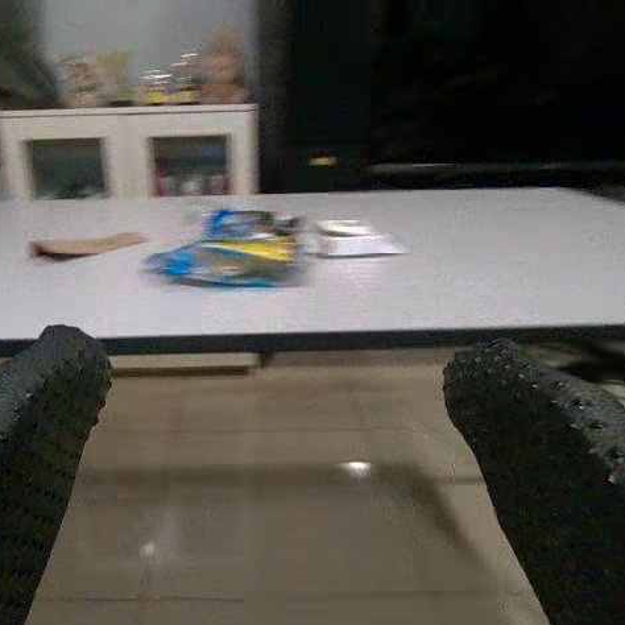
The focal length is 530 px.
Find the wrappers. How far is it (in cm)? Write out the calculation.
Location: (230, 255)
Opposite edges: (174, 248), (302, 248)
Size in pixels = 302 - 174 = 128 px
Real size ≈ 13.5 cm
Depth = focal length * real size / size in pixels = 530 * 13.5 / 128 = 55.9 cm
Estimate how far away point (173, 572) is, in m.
0.980
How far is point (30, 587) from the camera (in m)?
0.073
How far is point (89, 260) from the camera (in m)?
0.629
